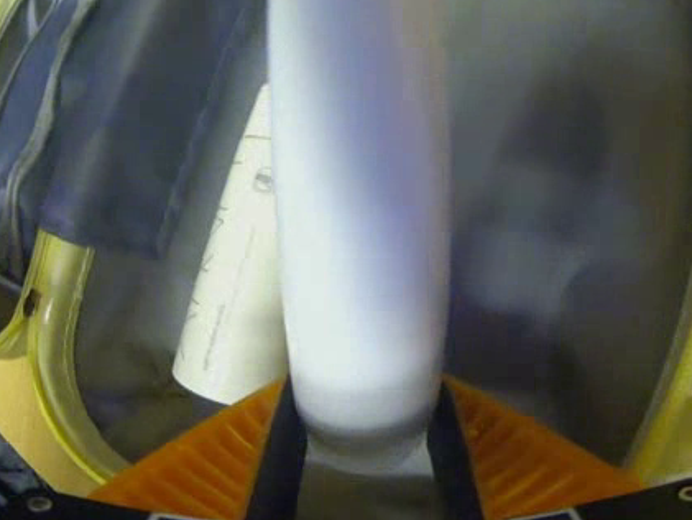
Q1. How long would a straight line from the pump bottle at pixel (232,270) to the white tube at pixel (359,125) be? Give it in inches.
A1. 4.5 inches

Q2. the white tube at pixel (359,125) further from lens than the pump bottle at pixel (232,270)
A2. No

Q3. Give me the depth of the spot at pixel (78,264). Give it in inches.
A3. 7.8 inches

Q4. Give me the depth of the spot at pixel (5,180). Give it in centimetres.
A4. 29.3 centimetres

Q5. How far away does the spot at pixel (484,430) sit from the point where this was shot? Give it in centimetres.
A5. 11.9 centimetres

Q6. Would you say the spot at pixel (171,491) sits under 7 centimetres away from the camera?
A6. No

